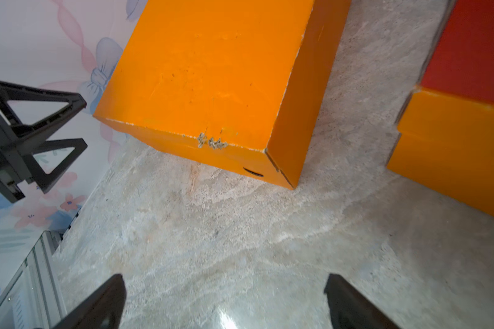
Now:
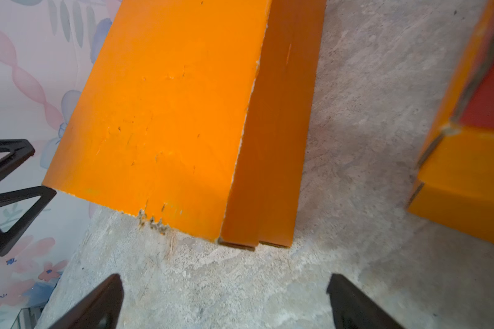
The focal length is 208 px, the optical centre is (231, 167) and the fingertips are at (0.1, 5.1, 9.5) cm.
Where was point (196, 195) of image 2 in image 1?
[249, 123]
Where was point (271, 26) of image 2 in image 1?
[314, 9]
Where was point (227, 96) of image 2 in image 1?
[276, 59]
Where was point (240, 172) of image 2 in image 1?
[283, 110]
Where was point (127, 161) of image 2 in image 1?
[184, 100]
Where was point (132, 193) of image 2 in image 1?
[192, 122]
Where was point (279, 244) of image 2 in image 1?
[290, 183]
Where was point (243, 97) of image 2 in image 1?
[289, 59]
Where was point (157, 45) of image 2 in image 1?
[210, 9]
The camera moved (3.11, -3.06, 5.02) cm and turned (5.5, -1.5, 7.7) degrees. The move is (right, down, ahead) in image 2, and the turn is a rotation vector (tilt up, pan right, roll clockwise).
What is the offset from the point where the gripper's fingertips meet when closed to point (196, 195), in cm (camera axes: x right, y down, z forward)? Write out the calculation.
In image 1: (249, 123)
Lens distortion: small, but non-square pixels can throw off triangulation
Estimated depth ~ 10.9 cm
Right of the camera ~ -1.8 cm
Down from the camera ~ 1.3 cm
From the fingertips = (right, down, depth) - fingertips = (-1.8, 1.3, 10.9) - (0.1, 5.1, 9.5) = (-1.9, -3.8, 1.4) cm
Would the fingertips close on that exact spot? no
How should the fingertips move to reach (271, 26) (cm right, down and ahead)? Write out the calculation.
In image 1: (314, 9)
Lens distortion: small, but non-square pixels can throw off triangulation
Estimated depth ~ 13.0 cm
Right of the camera ~ 2.5 cm
Down from the camera ~ -8.3 cm
From the fingertips = (right, down, depth) - fingertips = (2.5, -8.3, 13.0) - (0.1, 5.1, 9.5) = (2.4, -13.4, 3.5) cm
Would the fingertips close on that exact spot? no
